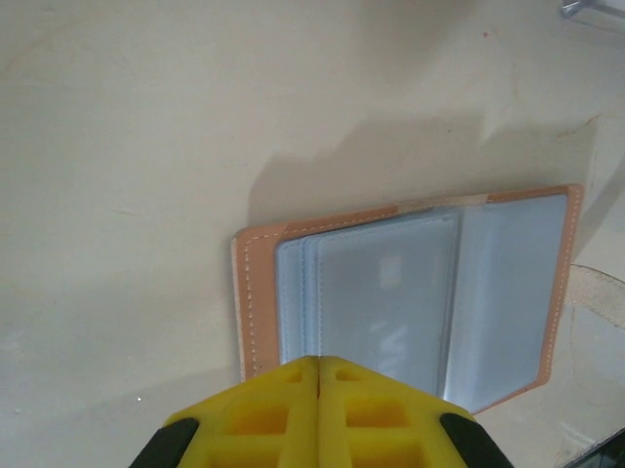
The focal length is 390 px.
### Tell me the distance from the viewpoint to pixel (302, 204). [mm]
about 117 mm

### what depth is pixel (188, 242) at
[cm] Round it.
about 10 cm

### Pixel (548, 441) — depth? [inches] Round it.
about 10 in

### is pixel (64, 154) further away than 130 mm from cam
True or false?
false

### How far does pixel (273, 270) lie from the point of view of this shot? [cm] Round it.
about 11 cm

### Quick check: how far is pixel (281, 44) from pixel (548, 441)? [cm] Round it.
about 28 cm

